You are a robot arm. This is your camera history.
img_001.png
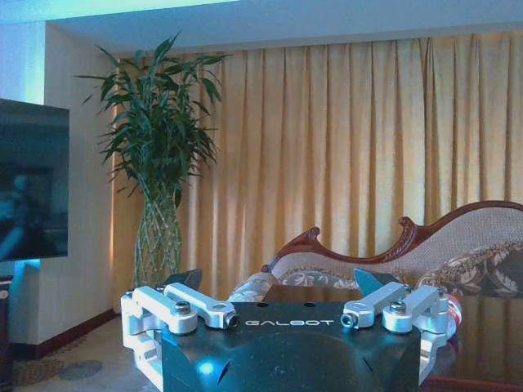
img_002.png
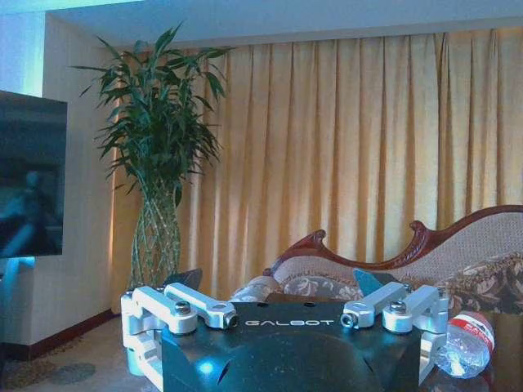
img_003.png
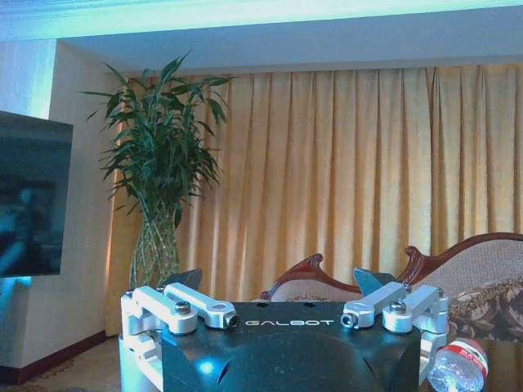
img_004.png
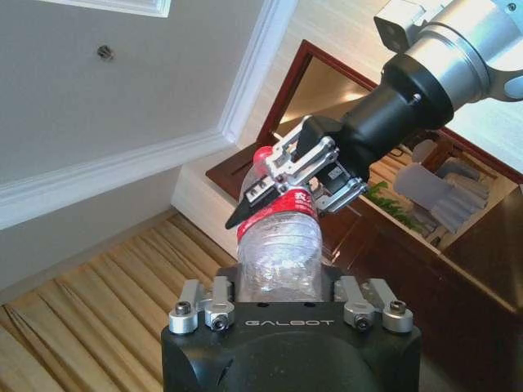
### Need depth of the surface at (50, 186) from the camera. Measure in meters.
Roughly 1.67 metres

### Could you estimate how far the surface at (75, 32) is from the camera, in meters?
Roughly 1.30 metres

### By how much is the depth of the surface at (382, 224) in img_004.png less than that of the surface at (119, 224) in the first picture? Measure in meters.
0.78 metres

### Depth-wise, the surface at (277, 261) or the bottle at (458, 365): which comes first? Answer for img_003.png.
The bottle at (458, 365)

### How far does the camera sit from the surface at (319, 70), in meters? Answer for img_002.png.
Roughly 2.55 metres

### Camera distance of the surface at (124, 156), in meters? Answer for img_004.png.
Roughly 2.03 metres

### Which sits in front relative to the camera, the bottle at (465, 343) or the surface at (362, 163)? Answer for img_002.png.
The bottle at (465, 343)

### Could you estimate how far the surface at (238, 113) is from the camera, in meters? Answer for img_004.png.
Roughly 2.56 metres

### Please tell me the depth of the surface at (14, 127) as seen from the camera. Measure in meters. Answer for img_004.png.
Roughly 1.36 metres

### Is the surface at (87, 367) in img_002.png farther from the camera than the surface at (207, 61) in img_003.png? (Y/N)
N

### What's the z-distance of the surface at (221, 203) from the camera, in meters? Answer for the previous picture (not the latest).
Roughly 2.74 metres

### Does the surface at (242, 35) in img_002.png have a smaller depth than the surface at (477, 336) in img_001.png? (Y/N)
N

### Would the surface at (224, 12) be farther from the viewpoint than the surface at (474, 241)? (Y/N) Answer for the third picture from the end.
Y

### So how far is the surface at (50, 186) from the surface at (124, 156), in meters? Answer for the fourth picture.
Roughly 0.47 metres

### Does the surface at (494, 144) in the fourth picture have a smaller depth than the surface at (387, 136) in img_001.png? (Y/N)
Y

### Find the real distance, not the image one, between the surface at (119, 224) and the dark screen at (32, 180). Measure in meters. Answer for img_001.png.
Roughly 1.02 metres

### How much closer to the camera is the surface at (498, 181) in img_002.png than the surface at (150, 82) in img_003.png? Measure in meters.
0.39 metres

